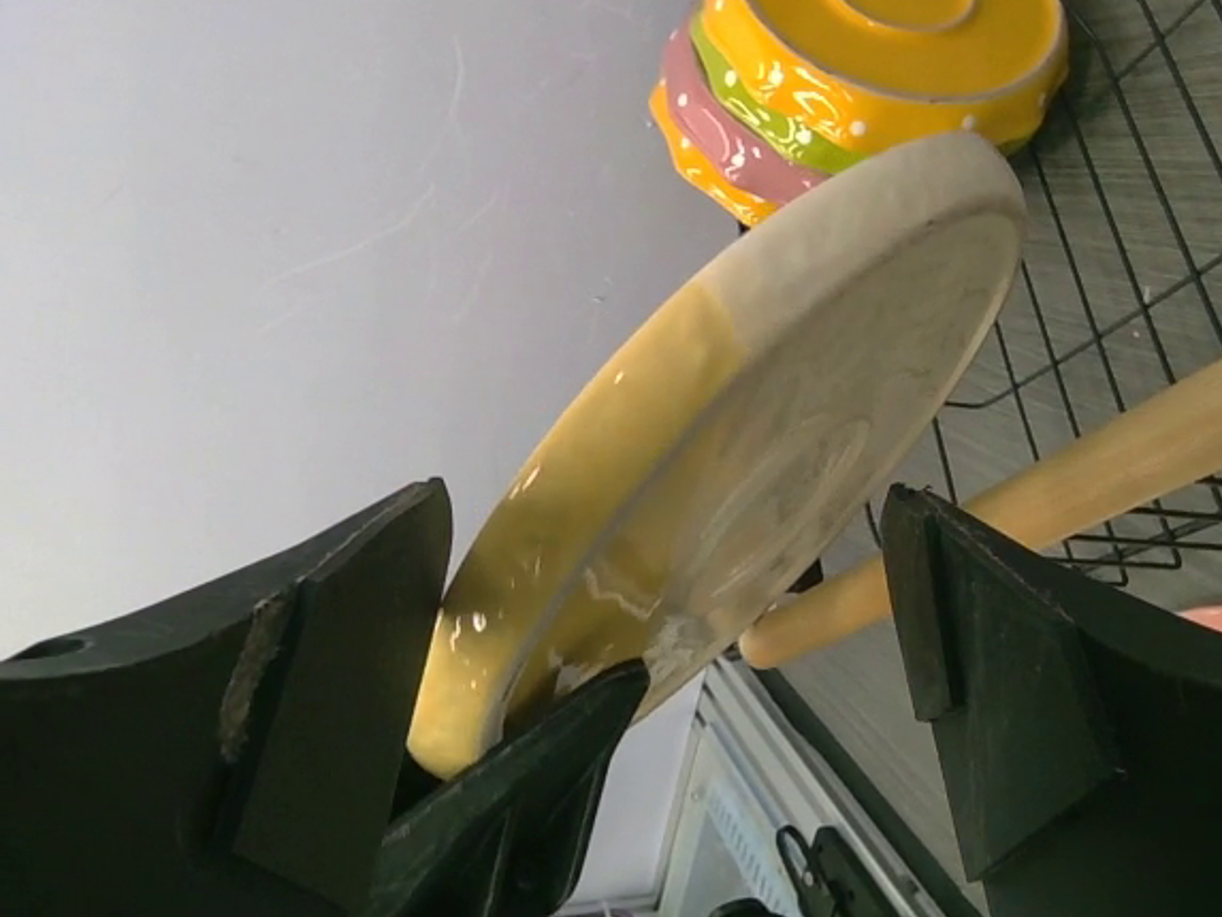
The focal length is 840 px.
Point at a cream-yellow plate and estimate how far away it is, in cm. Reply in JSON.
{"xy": [770, 399], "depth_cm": 14.7}
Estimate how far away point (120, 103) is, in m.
0.483
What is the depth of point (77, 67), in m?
0.471
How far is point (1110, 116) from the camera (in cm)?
41.2
